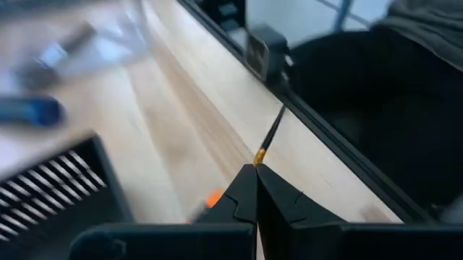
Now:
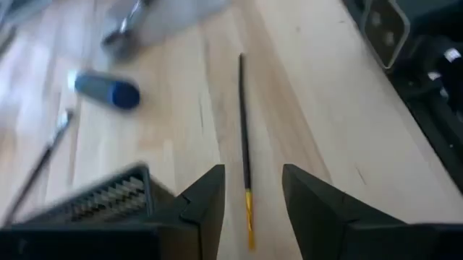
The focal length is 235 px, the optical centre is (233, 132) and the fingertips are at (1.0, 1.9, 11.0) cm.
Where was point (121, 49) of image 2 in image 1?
[42, 82]
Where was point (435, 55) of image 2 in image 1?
[283, 63]
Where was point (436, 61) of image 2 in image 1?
[284, 67]
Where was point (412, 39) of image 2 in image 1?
[271, 56]
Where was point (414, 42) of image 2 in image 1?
[272, 58]
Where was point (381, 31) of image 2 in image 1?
[256, 57]
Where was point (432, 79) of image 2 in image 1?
[286, 79]
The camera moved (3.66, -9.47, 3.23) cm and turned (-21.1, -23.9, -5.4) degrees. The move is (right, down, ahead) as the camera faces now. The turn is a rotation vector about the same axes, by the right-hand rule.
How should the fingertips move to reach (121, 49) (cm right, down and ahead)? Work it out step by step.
Same point in image 1: (42, 82)
Lens distortion: small
With the camera's turn undone = (42, 82) rotated by (21.1, 23.9, 5.4) degrees = (162, -12)
Disparity in y = -12 - 49 = -61 px
Pixels from centre = -12 - 132 = -144 px
Depth = (focal length * move down - pixels from centre * move ahead) / disparity = (235 * (-9.47) - (-144) * 3.23) / (-61) = (-2225.45 - (-465.12)) / (-61) = -1760.33 / (-61) = 28.9 cm
Right of the camera ≈ -14.0 cm
Down from the camera ≈ -10.3 cm
Offset = (right, down, depth) - fingertips = (-14.0, -10.3, 28.9) - (1.0, 1.9, 11.0) = (-15.0, -12.2, 17.9) cm
Between the fingers? no
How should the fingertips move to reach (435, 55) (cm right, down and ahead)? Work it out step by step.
Same point in image 1: (283, 63)
Lens distortion: small
With the camera's turn undone = (283, 63) rotated by (21.1, 23.9, 5.4) degrees = (450, -70)
Disparity in y = -70 - 55 = -125 px
Pixels from centre = -70 - 132 = -202 px
Depth = (focal length * move down - pixels from centre * move ahead) / disparity = (235 * (-9.47) - (-202) * 3.23) / (-125) = (-2225.45 - (-652.46)) / (-125) = -1572.99 / (-125) = 12.6 cm
Right of the camera = (x - centre x) * depth / focal length = (435 - 233) * 12.6 / 235 = 10.8 cm
Down from the camera = (y - centre y) * depth / focal length = (55 - 132) * 12.6 / 235 = -4.1 cm
Offset = (right, down, depth) - fingertips = (10.8, -4.1, 12.6) - (1.0, 1.9, 11.0) = (9.8, -6.0, 1.6) cm
Between the fingers? no
